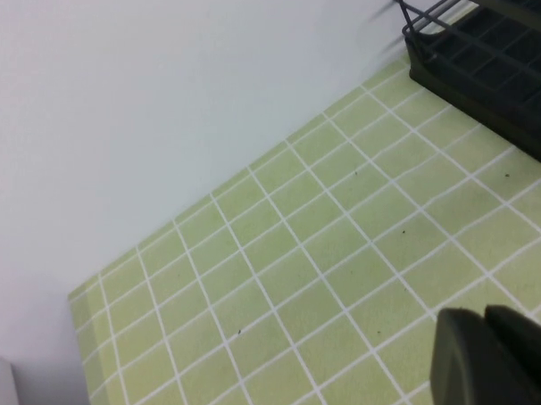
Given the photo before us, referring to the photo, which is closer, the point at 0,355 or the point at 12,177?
the point at 12,177

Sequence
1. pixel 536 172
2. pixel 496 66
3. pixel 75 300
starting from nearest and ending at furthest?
pixel 536 172
pixel 496 66
pixel 75 300

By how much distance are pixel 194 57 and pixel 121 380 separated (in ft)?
0.942

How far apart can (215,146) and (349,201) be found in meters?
0.148

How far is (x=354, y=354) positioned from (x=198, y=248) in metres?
0.203

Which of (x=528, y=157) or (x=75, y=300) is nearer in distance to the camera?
(x=528, y=157)

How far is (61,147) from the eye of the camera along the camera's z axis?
46.6cm

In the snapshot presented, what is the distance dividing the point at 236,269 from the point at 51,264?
19.5cm

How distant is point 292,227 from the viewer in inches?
19.16

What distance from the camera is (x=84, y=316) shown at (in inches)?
21.29

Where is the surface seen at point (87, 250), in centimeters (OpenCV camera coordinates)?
(-18.5, 4.9, 54.7)

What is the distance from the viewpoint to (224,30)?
1.526 feet

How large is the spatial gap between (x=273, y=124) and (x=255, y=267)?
15.6 centimetres

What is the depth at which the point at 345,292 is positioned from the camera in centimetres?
42.0

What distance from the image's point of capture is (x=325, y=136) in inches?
21.38

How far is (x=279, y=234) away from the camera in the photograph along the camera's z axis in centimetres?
48.9

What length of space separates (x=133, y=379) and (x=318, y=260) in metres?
0.189

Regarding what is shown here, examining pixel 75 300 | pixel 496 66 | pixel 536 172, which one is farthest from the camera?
pixel 75 300

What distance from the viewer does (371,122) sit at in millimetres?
524

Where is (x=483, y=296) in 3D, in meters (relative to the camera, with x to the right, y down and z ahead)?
(0.144, 0.064, 0.369)

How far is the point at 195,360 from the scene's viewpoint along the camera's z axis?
444mm

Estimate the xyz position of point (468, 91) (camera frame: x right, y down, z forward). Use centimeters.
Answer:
(16.8, -9.5, 46.7)

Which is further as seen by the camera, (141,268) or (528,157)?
(141,268)
